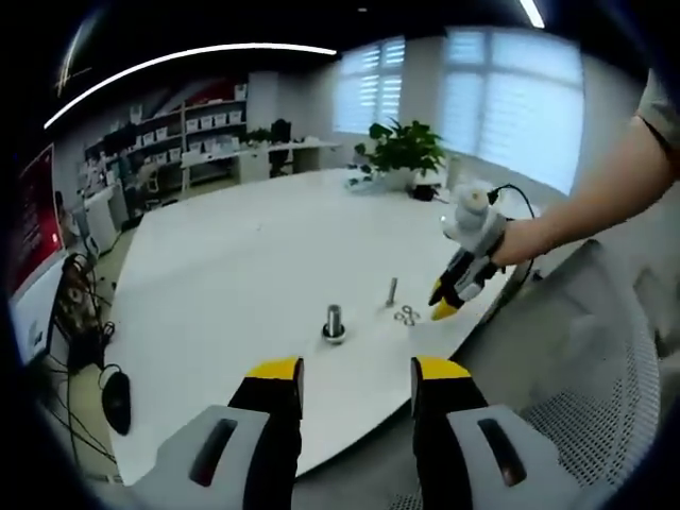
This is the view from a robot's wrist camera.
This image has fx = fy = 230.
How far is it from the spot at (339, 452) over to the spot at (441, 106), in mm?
roughly 3101 mm
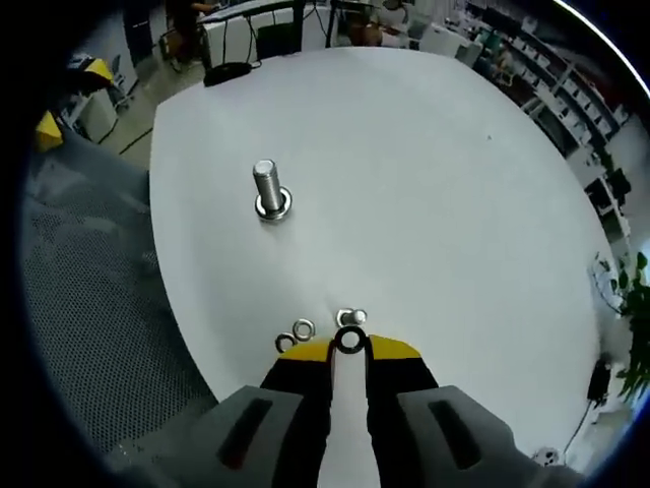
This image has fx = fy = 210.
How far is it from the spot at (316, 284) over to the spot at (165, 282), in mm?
roughly 165 mm
